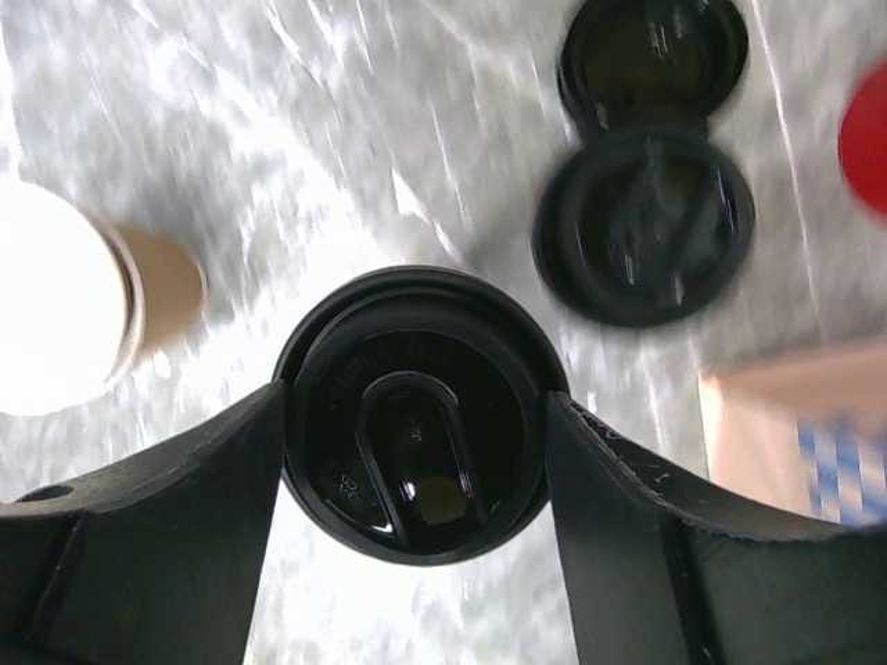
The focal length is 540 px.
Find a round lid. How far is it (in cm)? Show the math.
Pixel: (63, 290)
Edges: (63, 200), (63, 408)
Size in pixels = 408 - 200 = 208 px
Physical size ≈ 8.4 cm
Depth = focal length * physical size / size in pixels = 540 * 8.4 / 208 = 21.8 cm
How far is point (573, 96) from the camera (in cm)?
26.5
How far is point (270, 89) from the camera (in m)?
0.302
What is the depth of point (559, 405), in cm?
13.3
